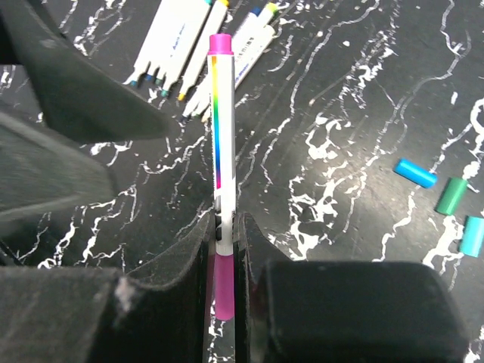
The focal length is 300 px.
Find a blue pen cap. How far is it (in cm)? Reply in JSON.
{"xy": [405, 168], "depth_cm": 24.5}
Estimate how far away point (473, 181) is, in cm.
23.7
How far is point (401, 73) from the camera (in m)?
0.256
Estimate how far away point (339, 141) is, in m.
0.269
